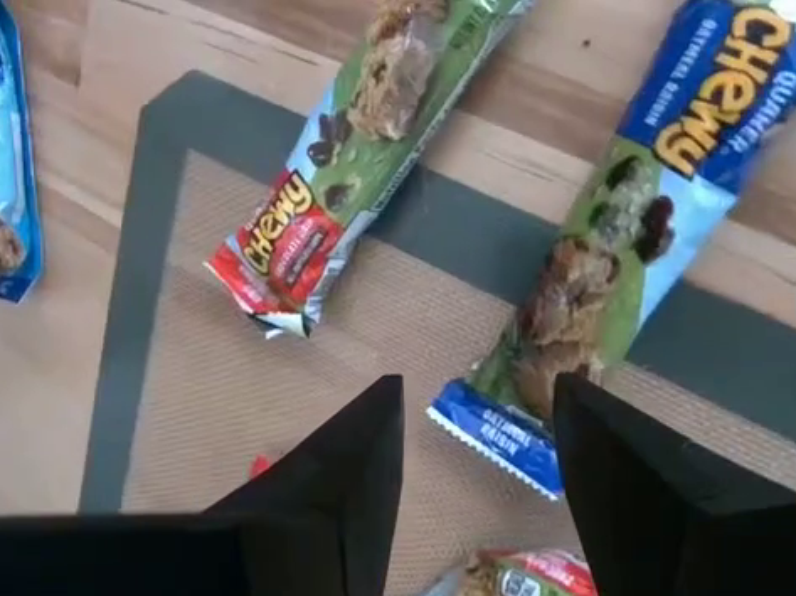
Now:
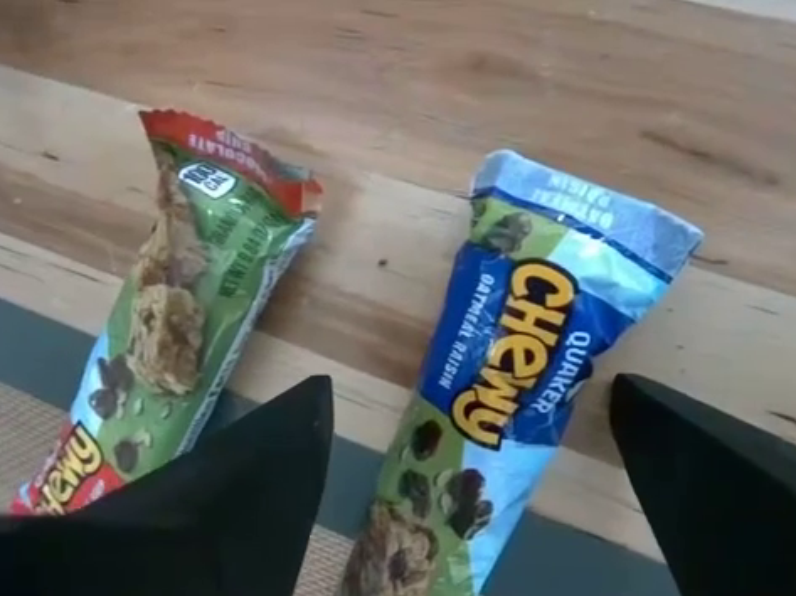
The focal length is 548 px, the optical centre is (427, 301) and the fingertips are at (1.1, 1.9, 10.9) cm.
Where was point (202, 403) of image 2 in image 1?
[408, 156]
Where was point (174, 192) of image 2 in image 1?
out of view
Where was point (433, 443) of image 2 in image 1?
[629, 177]
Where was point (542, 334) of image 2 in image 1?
[754, 71]
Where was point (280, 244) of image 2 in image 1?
[507, 6]
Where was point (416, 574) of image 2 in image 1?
[593, 296]
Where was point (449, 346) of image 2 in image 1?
[660, 88]
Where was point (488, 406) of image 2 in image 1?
[692, 136]
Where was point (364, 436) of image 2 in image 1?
[540, 207]
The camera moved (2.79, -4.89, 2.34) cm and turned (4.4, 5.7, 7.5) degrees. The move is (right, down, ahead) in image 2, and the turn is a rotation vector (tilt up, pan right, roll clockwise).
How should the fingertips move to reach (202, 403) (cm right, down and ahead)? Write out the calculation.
Match in image 1: (408, 156)
Lens distortion: small
Without the rotation = (408, 156) rotated by (-4.4, -5.7, -7.5) degrees = (338, 206)
Shift in y = 206 - 403 = -197 px
Pixels from centre = 206 - 301 = -95 px
Depth = (focal length * move down - pixels from centre * move ahead) / shift = (548 * (-4.89) - (-95) * 2.34) / (-197) = (-2679.72 - (-222.3)) / (-197) = -2457.42 / (-197) = 12.5 cm
Right of the camera = (x - centre x) * depth / focal length = (202 - 427) * 12.5 / 548 = -5.1 cm
Down from the camera = (y - centre y) * depth / focal length = (403 - 301) * 12.5 / 548 = 2.3 cm
Offset = (right, down, depth) - fingertips = (-5.1, 2.3, 12.5) - (1.1, 1.9, 10.9) = (-6.2, 0.4, 1.6) cm
Between the fingers? no
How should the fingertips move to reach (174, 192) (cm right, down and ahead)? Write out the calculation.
Match in image 1: out of view, so can't triangulate
Depth by eye: about 11.4 cm
Right of the camera = (x - centre x) * depth / focal length = (174 - 427) * 11.4 / 548 = -5.3 cm
Down from the camera = (y - centre y) * depth / focal length = (192 - 301) * 11.4 / 548 = -2.3 cm
Offset = (right, down, depth) - fingertips = (-5.3, -2.3, 11.4) - (1.1, 1.9, 10.9) = (-6.4, -4.2, 0.5) cm
Between the fingers? no
